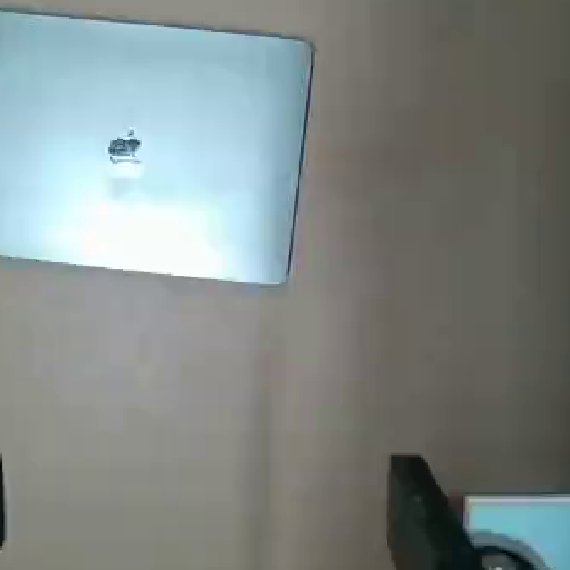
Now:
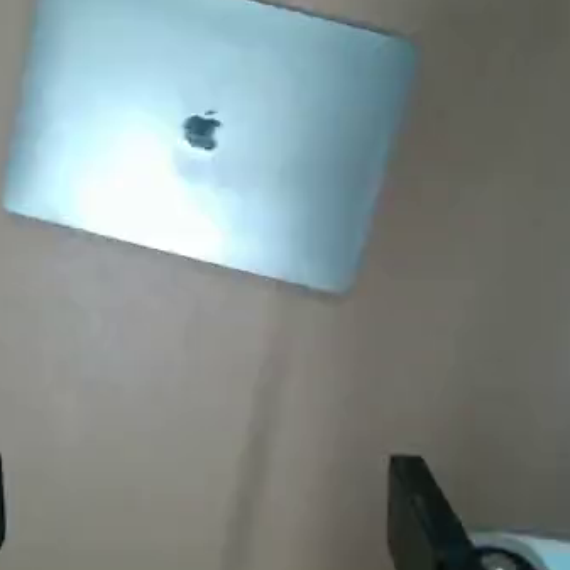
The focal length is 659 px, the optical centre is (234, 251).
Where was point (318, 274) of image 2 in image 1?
[253, 271]
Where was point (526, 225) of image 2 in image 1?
[445, 195]
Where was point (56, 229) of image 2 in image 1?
[7, 262]
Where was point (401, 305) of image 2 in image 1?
[340, 288]
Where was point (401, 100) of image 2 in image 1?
[306, 95]
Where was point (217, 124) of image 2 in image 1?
[137, 143]
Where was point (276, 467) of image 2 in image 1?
[247, 461]
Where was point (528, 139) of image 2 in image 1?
[432, 114]
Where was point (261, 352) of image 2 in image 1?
[215, 352]
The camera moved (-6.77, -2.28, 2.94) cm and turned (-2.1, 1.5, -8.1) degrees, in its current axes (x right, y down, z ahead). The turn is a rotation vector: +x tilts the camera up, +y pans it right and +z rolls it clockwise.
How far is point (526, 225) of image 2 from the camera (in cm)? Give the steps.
Same point in image 1: (445, 195)
Lens distortion: small
Corrected for the turn = (445, 195) rotated by (2.1, -1.5, 8.1) degrees = (434, 200)
Shift in x = 434 - 526 = -92 px
Pixels from centre = 434 - 234 = 200 px
Depth = (focal length · move right - pixels from centre · move ahead) / shift = (659 · (-6.77) - 200 · 2.94) / (-92) = (-4461.43 - 588) / (-92) = -5049.43 / (-92) = 54.9 cm
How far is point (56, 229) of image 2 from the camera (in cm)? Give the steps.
Same point in image 1: (7, 262)
Lens distortion: small
Corrected for the turn = (7, 262) rotated by (2.1, -1.5, 8.1) degrees = (-10, 204)
Shift in x = -10 - 56 = -66 px
Pixels from centre = -10 - 234 = -244 px
Depth = (focal length · move right - pixels from centre · move ahead) / shift = (659 · (-6.77) - (-244) · 2.94) / (-66) = (-4461.43 - (-717.36)) / (-66) = -3744.07 / (-66) = 56.7 cm
